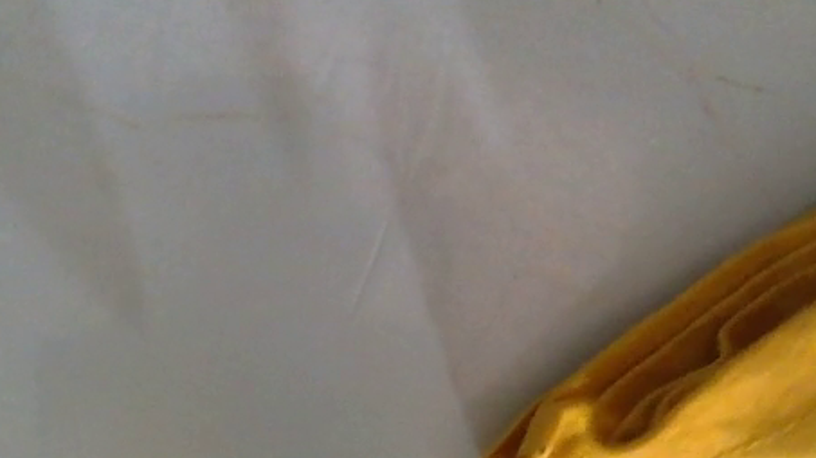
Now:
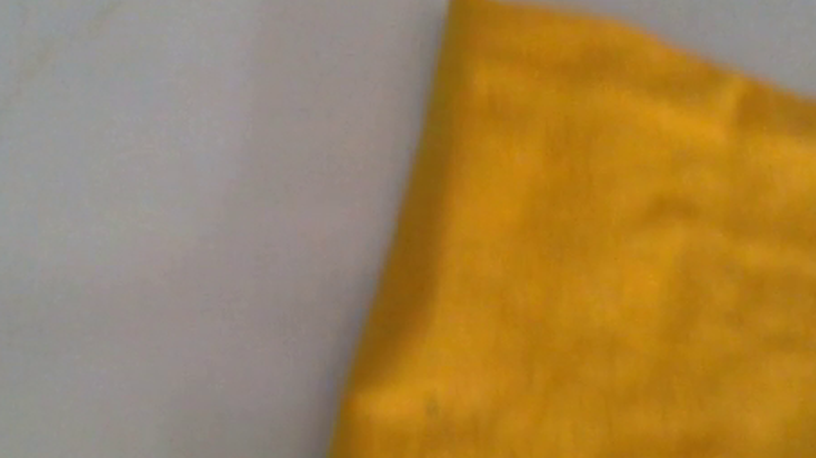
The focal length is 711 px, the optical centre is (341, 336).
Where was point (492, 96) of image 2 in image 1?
out of view
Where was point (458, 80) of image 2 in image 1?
out of view
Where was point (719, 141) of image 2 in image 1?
out of view
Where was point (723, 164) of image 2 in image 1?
out of view
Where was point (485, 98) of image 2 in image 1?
out of view
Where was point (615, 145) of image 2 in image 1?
out of view
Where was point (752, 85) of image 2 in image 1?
out of view
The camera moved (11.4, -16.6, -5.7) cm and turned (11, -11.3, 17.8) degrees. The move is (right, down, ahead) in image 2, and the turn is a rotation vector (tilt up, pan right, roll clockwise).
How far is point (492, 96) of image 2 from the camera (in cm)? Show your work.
Same point in image 1: out of view, so can't triangulate
Depth ≈ 14.1 cm
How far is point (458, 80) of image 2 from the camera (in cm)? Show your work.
Same point in image 1: out of view, so can't triangulate
Depth ≈ 14.2 cm
